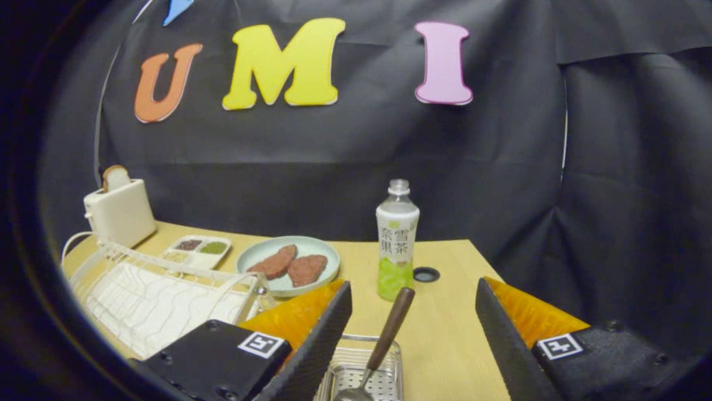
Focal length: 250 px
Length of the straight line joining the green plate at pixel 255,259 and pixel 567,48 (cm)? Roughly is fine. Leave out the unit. 113
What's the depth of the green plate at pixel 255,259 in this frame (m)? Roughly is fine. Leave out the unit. 0.49
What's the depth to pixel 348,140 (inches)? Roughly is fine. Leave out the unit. 25
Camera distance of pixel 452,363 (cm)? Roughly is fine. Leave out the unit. 22
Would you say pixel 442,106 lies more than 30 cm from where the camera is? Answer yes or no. yes
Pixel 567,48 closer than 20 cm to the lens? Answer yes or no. no
